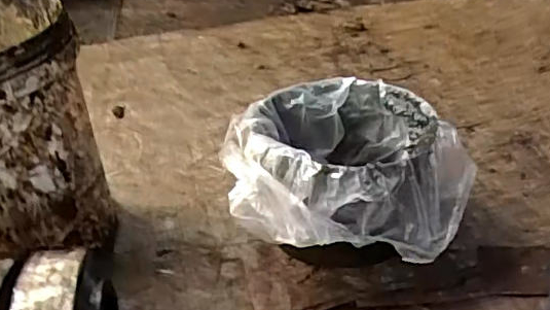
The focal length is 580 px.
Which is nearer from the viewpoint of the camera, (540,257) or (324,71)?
(540,257)

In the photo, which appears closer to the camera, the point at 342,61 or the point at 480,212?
the point at 480,212

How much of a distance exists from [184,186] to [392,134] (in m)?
0.36

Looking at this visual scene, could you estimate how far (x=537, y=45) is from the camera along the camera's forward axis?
118.0 centimetres

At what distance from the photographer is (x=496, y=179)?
94.3cm

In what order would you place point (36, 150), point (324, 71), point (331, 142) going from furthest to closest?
point (324, 71) > point (331, 142) > point (36, 150)

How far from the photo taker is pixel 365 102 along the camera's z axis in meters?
0.92

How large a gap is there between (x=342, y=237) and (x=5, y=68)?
443mm

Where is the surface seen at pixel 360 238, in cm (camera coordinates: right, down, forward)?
(11.4, 11.0, 75.7)

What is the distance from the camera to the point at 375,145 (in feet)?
3.05

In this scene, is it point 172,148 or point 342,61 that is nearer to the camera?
point 172,148

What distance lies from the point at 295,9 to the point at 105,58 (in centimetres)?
44.3

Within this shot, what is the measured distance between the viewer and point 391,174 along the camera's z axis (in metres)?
0.74

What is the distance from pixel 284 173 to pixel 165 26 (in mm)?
805

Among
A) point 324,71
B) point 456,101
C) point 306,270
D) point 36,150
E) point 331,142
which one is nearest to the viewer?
point 36,150

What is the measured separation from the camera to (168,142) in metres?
1.11

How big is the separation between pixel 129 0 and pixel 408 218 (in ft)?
3.45

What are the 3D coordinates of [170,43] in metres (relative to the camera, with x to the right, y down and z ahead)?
(-0.233, -0.251, 1.363)

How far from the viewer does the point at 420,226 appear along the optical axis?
76.7 cm

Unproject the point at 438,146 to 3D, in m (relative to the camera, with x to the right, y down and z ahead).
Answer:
(0.222, -0.011, 0.767)

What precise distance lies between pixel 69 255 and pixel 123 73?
0.71m

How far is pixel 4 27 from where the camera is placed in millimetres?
911

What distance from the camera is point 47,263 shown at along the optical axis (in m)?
0.66
